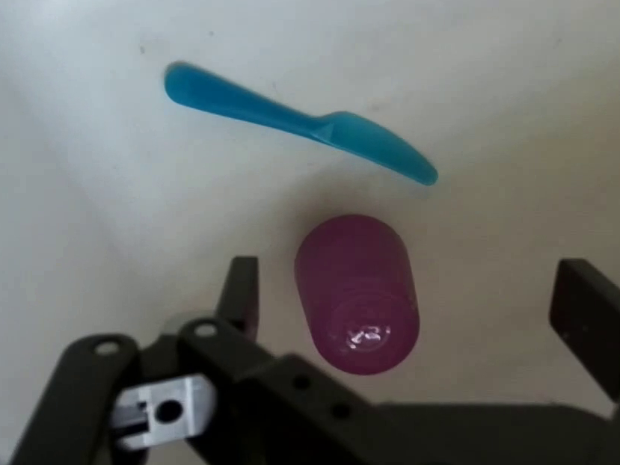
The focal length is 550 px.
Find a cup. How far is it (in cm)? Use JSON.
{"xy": [357, 294], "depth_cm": 29.1}
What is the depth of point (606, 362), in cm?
13.2
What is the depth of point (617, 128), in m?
0.346
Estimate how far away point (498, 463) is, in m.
0.082
